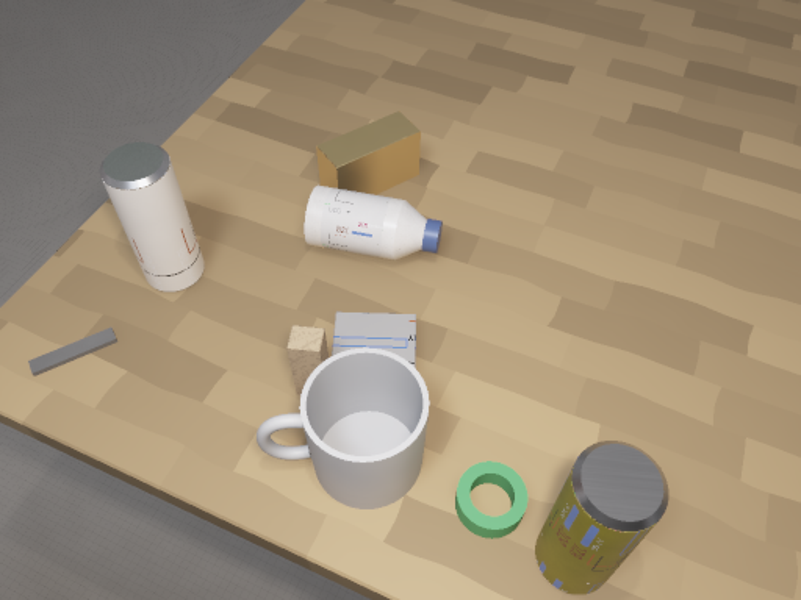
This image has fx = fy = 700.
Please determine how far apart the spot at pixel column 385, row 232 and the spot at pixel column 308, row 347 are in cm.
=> 15.0 centimetres
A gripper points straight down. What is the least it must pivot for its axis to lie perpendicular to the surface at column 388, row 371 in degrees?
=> 89°
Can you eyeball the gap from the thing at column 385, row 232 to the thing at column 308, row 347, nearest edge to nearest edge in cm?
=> 12.0 centimetres
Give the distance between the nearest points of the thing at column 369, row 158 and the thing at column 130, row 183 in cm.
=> 13.9 centimetres
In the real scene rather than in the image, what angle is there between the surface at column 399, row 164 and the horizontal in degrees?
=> 90°
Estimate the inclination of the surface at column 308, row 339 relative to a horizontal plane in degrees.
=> 0°
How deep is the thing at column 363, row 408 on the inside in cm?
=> 8.4 centimetres
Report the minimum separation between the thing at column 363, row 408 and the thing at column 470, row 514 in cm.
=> 3.0 centimetres
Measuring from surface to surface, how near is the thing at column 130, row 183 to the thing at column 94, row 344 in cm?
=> 5.1 centimetres
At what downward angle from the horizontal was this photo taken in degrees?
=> 53°
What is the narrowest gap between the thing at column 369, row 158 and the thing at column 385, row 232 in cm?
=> 0.7 centimetres
